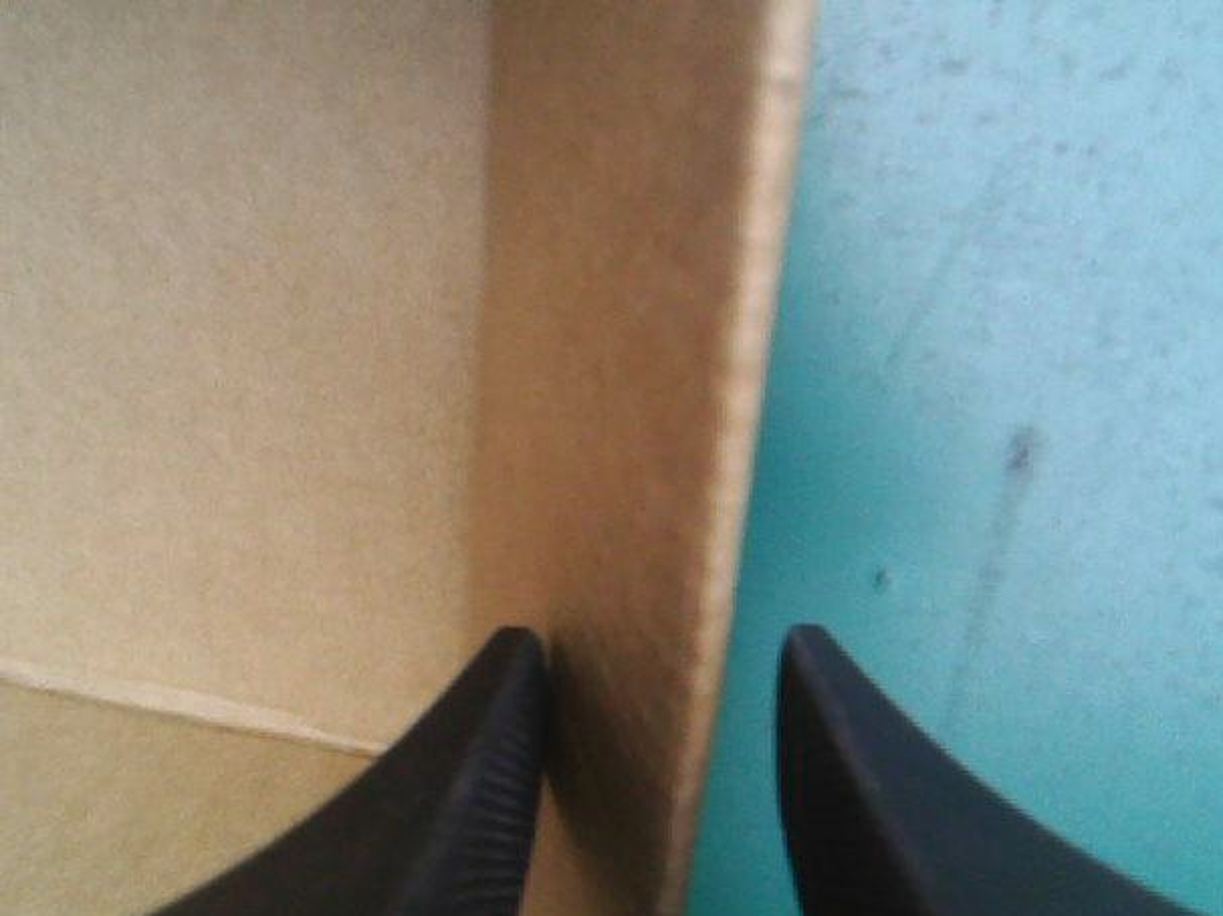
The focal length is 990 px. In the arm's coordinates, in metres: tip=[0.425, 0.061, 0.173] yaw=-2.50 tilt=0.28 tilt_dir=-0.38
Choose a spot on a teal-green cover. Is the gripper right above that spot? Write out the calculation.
Teal-green cover: pixel (1024, 475)
Spot straight below the gripper: (714, 531)
Gap right in the picture ≈ 0.063 m
Gap up in the picture ≈ 0.016 m
Picture right, in the arm's axes = (cos(yaw), sin(yaw)) = (cos(-2.50), sin(-2.50)) = (-0.801, -0.598)
Picture up, in the arm's axes = (-sin(yaw), cos(yaw)) = (0.598, -0.801)
Move = gap right * picture right + gap up * picture up = 0.063 * (-0.801, -0.598) + 0.016 * (0.598, -0.801) = (-0.041, -0.050) m
Target = tip + move = (0.425, 0.061) + (-0.041, -0.050) = (0.384, 0.011) m
Distance to move = sqrt((-0.041)^2 + (-0.050)^2) = 0.065 m
Lined up (within 0.02 m)? 0.065 >= 0.02, so no
